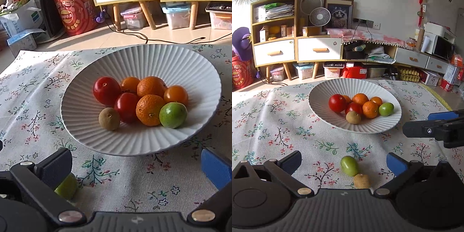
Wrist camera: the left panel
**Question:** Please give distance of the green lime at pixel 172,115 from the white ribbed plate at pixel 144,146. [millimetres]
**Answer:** about 42 mm

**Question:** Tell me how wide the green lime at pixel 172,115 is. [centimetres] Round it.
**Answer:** about 3 cm

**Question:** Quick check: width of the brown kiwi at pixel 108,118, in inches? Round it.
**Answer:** about 1 in

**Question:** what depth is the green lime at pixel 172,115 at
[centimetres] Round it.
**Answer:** about 22 cm

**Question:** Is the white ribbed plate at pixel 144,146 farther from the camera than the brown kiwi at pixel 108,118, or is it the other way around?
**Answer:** the brown kiwi

